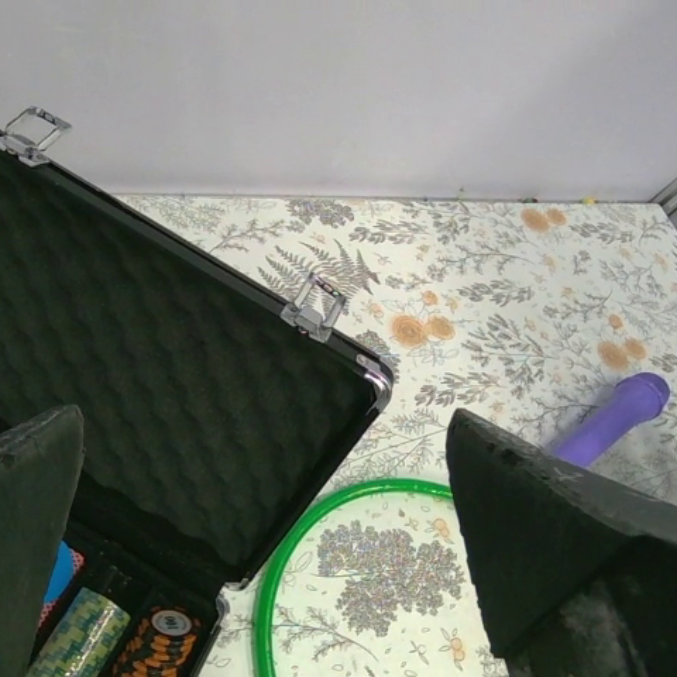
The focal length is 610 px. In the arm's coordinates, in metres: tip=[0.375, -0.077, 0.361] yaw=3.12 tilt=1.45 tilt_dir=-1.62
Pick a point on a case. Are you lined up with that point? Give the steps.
Case: pixel (68, 306)
Where the gripper would land if it went straight down: (140, 620)
Error right in the picture ≈ -0.073 m
Error up in the picture ≈ 0.155 m
Picture right, in the arm's axes = (cos(yaw), sin(yaw)) = (cos(3.12), sin(3.12)) = (-1.000, 0.022)
Picture up, in the arm's axes = (-sin(yaw), cos(yaw)) = (-0.022, -1.000)
Move = error right × picture right + error up × picture up = -0.073 × (-1.000, 0.022) + 0.155 × (-0.022, -1.000) = (0.070, -0.157) m
Goal = tip + move = (0.375, -0.077) + (0.070, -0.157) = (0.445, -0.234) m
Length of the move = √(0.070² + (-0.157)²) = 0.172 m
Lined up (within 0.02 m)? 0.172 ≥ 0.02, so no
